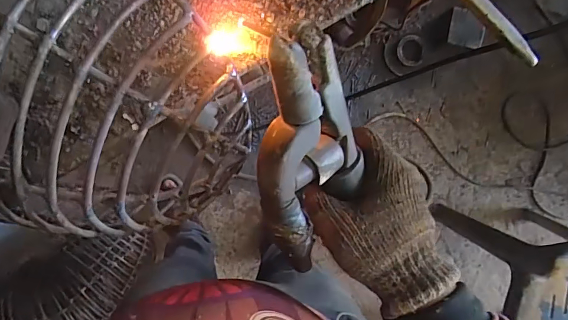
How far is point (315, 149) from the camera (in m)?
0.25
